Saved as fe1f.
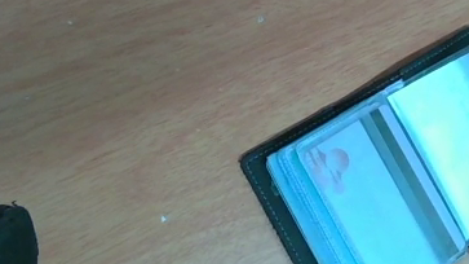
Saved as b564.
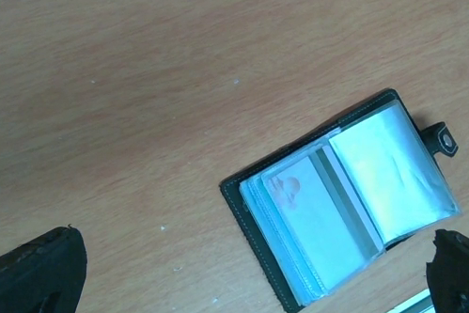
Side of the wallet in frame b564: right.
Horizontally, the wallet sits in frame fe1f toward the right.
